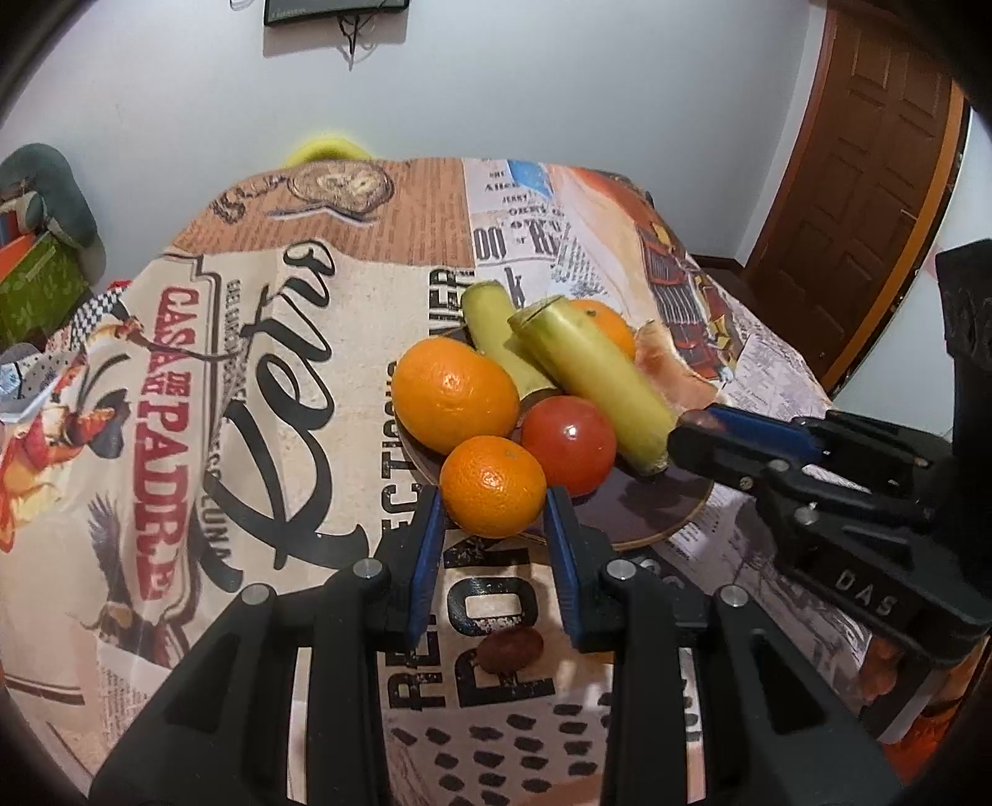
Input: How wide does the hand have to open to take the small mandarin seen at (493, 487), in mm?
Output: 35 millimeters
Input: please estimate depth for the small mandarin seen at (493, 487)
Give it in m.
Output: 0.117 meters
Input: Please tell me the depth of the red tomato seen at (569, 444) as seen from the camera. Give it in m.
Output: 0.162 meters
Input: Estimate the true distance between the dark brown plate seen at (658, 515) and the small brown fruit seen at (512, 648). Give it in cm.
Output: 9.4 centimeters
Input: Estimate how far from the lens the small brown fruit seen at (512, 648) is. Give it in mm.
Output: 125 millimeters
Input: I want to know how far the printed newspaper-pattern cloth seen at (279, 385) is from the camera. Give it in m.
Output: 0.203 meters
